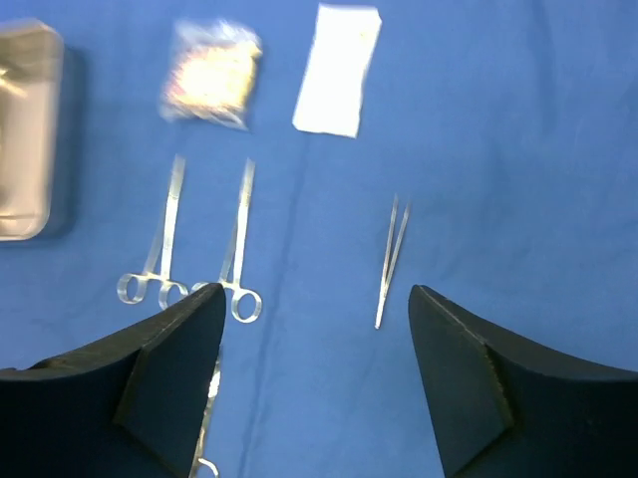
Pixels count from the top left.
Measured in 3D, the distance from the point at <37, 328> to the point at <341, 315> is 34.0 centimetres.
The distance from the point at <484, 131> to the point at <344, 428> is 29.2 centimetres.
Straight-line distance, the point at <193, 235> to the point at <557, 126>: 35.2 centimetres.
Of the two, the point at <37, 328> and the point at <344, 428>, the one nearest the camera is the point at <344, 428>.
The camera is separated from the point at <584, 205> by 32.3 centimetres.
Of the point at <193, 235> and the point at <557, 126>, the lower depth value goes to the point at <557, 126>.
